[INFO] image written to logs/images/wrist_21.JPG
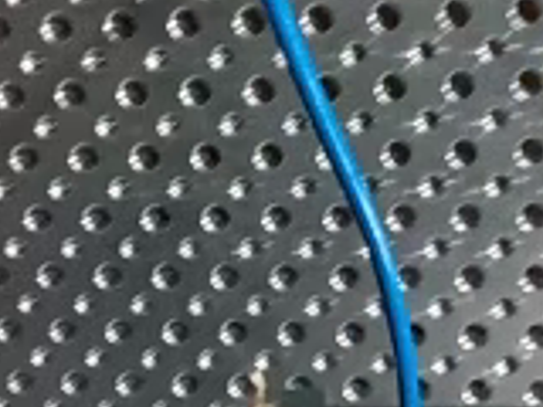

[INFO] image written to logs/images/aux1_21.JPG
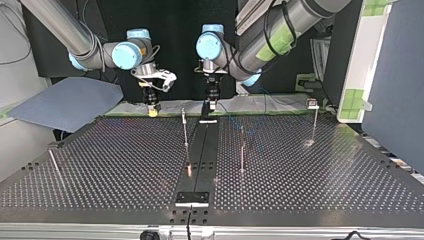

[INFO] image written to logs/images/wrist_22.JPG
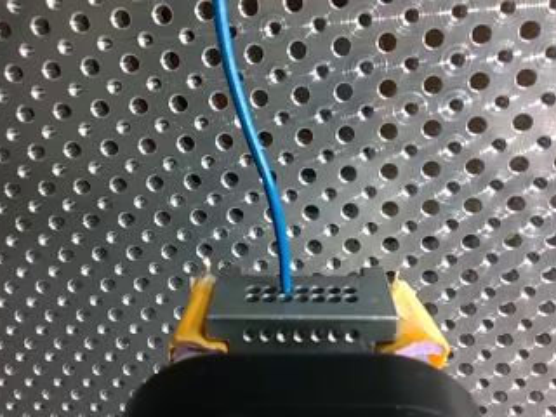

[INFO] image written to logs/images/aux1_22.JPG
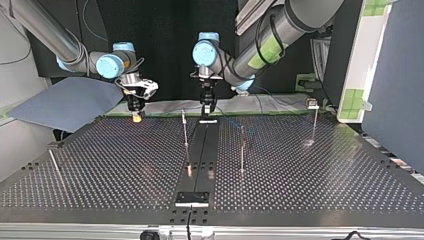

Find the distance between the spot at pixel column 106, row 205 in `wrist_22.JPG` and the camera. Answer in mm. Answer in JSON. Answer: {"value_mm": 287}
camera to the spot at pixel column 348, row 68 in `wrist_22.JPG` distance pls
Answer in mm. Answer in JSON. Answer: {"value_mm": 240}
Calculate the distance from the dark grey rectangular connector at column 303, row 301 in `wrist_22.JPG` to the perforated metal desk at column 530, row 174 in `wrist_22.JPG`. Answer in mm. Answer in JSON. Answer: {"value_mm": 175}
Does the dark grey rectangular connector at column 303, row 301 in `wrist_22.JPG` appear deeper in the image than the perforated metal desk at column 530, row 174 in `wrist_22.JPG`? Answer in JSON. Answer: {"value": false}
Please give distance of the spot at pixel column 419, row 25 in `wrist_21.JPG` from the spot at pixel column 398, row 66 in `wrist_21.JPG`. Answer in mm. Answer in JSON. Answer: {"value_mm": 13}
